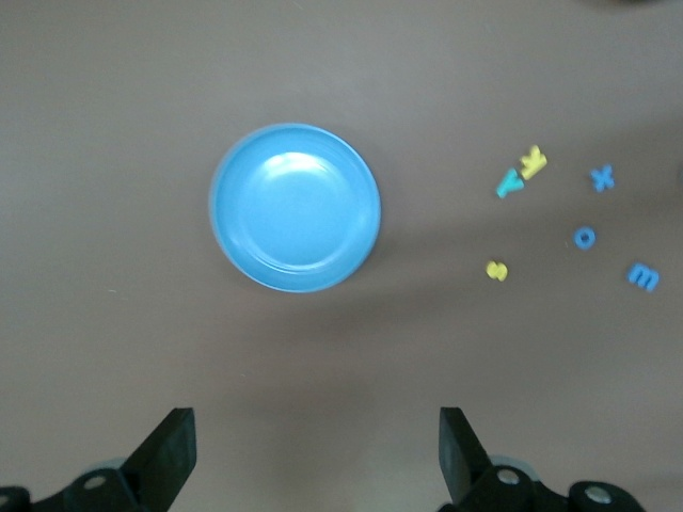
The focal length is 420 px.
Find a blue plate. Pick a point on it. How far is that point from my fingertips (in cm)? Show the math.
Where the fingertips would meet: pixel (318, 417), depth ≈ 16.4 cm
Blue plate: pixel (295, 196), depth ≈ 50.2 cm
Ahead = object depth - fingertip depth = 50.2 - 16.4 = 33.8 cm
Right of the fingertips ≈ -5.0 cm
Down from the fingertips ≈ -14.0 cm
Straight-line distance = sqrt(ahead^2 + right^2 + down^2) = sqrt(33.8^2 + (-5.0)^2 + (-14.0)^2) = 36.9 cm
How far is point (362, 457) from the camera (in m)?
0.593
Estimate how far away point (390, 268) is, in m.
0.528
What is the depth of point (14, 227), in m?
0.517
